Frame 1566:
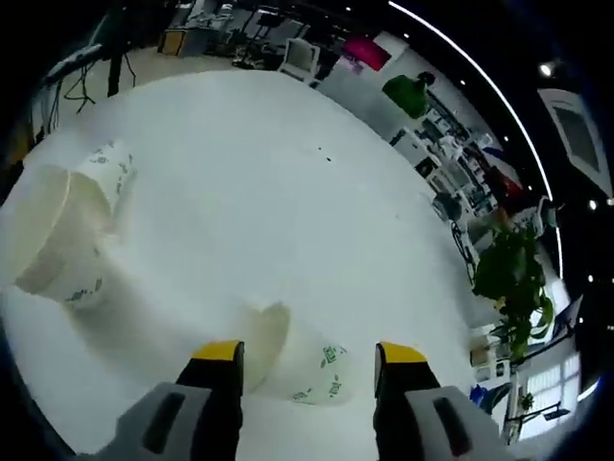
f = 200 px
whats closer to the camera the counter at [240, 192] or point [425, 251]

The counter at [240, 192]

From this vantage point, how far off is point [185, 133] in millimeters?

233 mm

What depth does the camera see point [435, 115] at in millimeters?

2969 mm

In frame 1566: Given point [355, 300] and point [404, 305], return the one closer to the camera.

Point [355, 300]

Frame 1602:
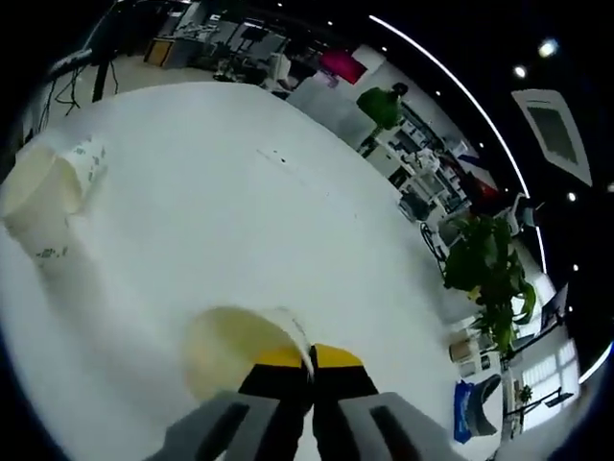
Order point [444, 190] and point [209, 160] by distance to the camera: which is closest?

Point [209, 160]

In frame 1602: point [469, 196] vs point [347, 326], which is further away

Point [469, 196]

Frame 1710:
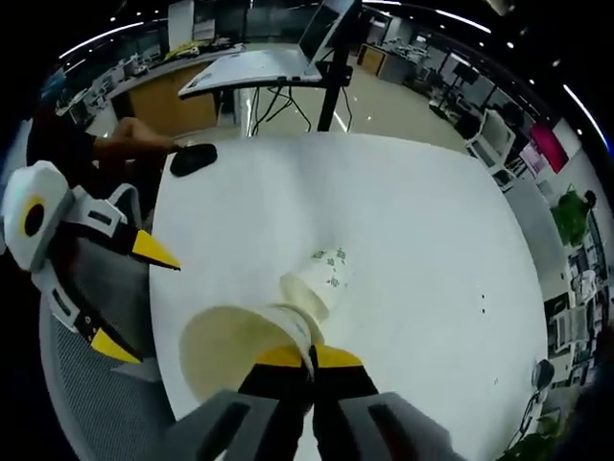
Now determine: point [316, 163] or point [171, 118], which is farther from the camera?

Point [171, 118]

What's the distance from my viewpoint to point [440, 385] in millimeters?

231 mm

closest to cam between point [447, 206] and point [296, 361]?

Point [296, 361]

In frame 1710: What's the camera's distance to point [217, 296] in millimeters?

247 mm

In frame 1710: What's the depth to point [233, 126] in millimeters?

1428 mm

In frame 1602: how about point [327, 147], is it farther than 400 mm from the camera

Yes

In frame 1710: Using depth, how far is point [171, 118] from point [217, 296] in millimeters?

1762 mm

